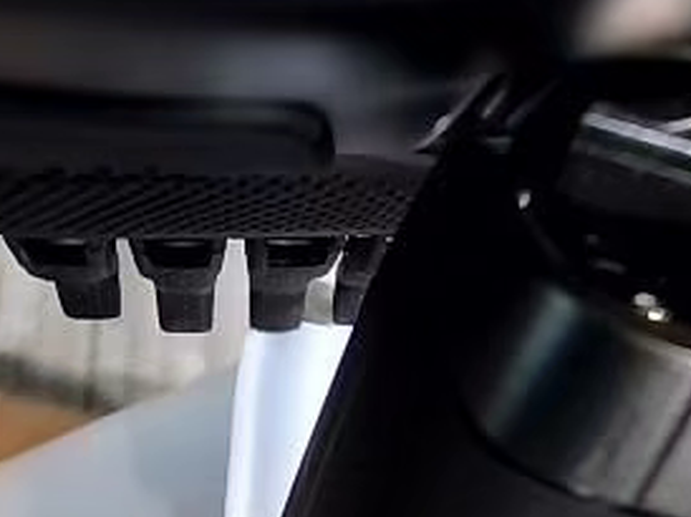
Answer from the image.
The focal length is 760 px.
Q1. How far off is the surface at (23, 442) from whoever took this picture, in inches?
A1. Somewhere near 16.9 in.

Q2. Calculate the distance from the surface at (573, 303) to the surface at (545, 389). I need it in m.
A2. Around 0.006 m, point to point.

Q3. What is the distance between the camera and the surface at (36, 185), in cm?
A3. 8.8 cm from the camera.

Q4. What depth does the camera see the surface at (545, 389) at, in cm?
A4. It's roughly 5.5 cm from the lens.

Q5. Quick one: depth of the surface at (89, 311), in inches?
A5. Estimated at 6.8 in.

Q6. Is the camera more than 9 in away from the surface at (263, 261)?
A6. Nope.

